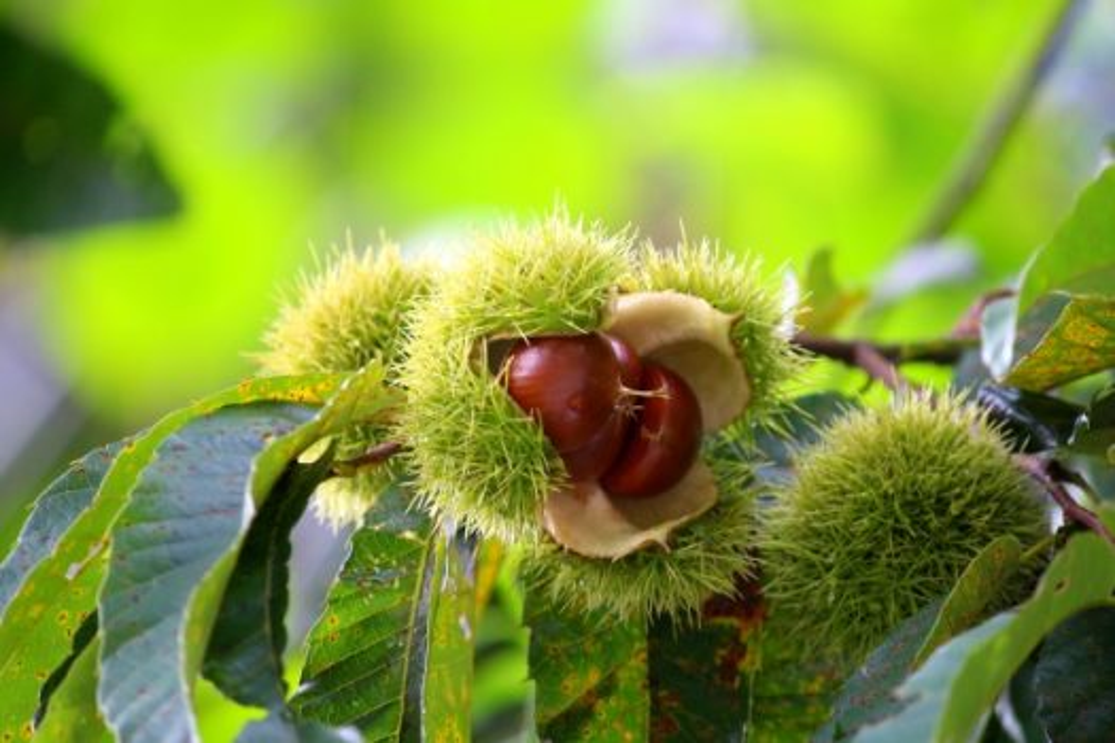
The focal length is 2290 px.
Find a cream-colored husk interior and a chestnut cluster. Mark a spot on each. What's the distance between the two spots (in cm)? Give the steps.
Cream-colored husk interior: pixel (716, 398), depth ≈ 48.2 cm
Chestnut cluster: pixel (608, 410), depth ≈ 46.1 cm
Difference across the image ≈ 2.3 cm
Depth difference = 48.2 - 46.1 = 2.1 cm
Total distance = √(difference across the image² + depth difference²) = √(2.3² + 2.1²) = 3.1 cm
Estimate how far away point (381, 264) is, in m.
0.505
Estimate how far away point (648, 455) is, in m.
0.471
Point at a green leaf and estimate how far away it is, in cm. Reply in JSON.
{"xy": [262, 597], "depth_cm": 41.0}
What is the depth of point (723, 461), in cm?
48.2
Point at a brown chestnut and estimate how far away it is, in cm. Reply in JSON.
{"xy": [572, 398], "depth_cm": 45.6}
